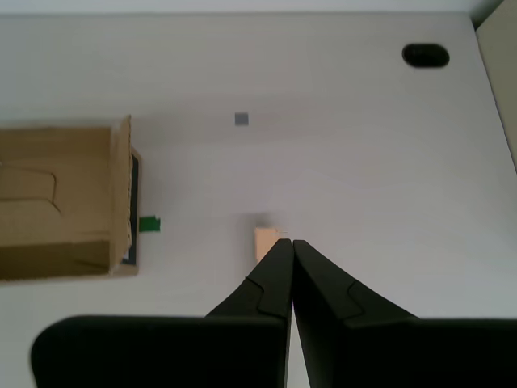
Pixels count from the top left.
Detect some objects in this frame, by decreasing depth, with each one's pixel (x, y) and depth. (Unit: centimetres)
1. black oval object: [416, 55], 62.9 cm
2. small gray cube: [241, 119], 56.4 cm

